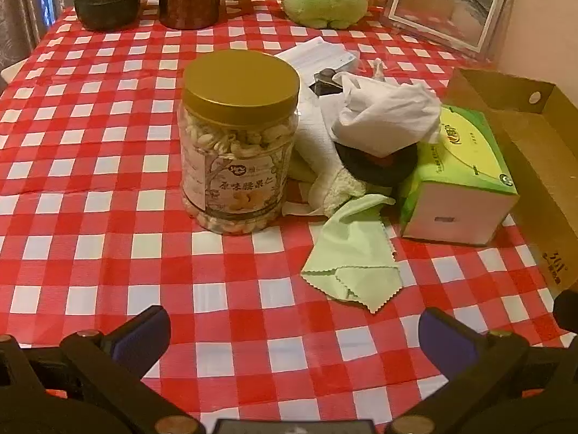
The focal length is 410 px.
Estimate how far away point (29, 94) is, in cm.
47.2
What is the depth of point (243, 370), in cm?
28.3
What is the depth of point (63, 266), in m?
0.32
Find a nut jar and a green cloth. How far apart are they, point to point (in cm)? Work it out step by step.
Nut jar: at (238, 108), depth ≈ 27.5 cm
Green cloth: at (352, 264), depth ≈ 34.2 cm
Offset in the image plane ≈ 14.7 cm
Depth offset = 34.2 - 27.5 = 6.7 cm
Straight-line distance = sqrt(offset in the image plane^2 + depth offset^2) = sqrt(14.7^2 + 6.7^2) = 16.2 cm
